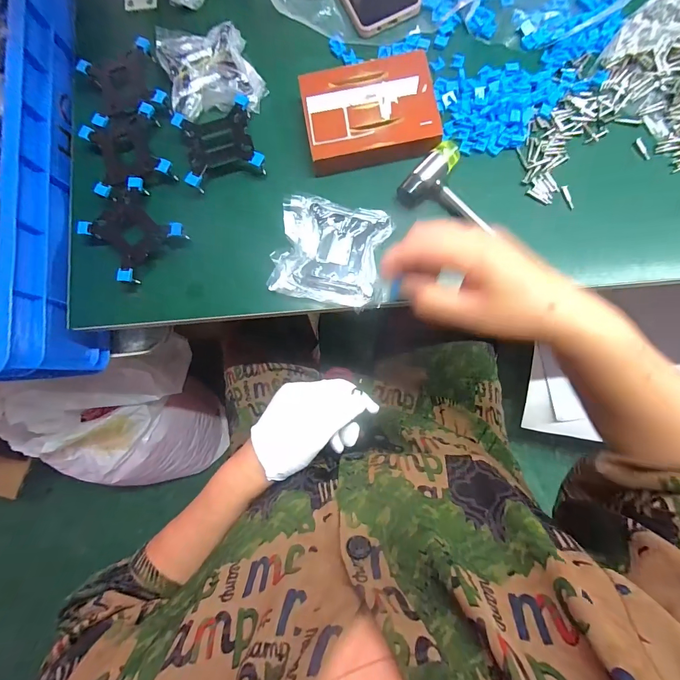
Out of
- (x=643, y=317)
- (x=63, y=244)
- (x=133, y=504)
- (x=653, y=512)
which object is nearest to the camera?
(x=653, y=512)

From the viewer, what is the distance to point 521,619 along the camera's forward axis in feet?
0.628

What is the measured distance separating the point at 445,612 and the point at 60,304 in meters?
0.476

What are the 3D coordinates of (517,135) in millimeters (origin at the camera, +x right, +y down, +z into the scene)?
(194, -223, 381)

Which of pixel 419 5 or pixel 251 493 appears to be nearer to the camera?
pixel 251 493

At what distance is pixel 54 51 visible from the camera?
0.429 metres

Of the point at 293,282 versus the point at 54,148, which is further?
the point at 54,148

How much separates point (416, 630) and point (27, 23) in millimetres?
677

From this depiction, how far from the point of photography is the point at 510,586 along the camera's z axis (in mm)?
209

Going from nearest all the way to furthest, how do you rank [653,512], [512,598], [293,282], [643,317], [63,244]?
[512,598], [653,512], [293,282], [63,244], [643,317]

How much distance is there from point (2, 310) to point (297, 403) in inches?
11.73

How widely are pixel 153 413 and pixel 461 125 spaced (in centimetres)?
82.3

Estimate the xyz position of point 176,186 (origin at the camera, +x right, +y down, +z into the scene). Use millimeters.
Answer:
(-192, -180, 408)

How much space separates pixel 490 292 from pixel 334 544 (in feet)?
0.694

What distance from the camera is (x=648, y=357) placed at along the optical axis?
0.827ft

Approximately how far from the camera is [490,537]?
9.42 inches

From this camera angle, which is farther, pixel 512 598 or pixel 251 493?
pixel 251 493

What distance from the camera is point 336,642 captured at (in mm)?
187

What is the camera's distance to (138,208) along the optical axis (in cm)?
39.3

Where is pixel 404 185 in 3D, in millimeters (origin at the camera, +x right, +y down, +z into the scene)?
(68, -162, 363)

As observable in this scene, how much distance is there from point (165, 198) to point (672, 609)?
53.7 centimetres

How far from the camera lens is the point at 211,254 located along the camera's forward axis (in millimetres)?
408

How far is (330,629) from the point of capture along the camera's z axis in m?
0.190
